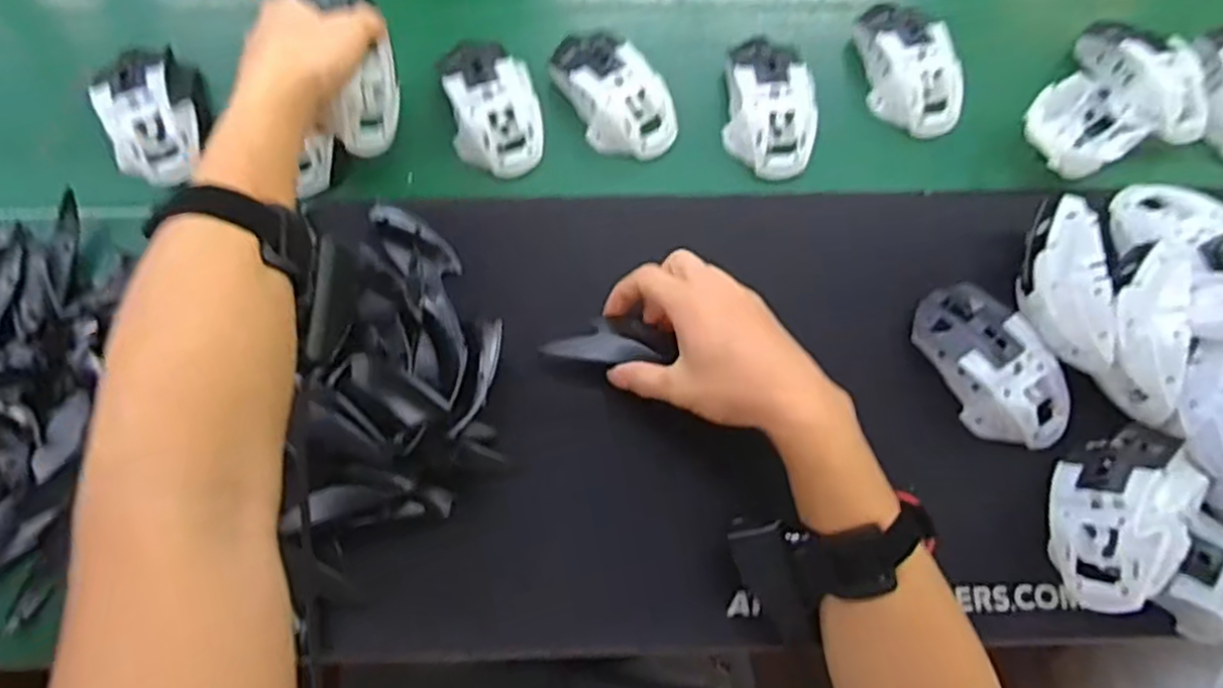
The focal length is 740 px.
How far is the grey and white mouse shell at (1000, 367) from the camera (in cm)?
47.5
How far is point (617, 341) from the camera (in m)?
0.47
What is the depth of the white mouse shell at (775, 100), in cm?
54.4
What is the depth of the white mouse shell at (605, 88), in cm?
54.6
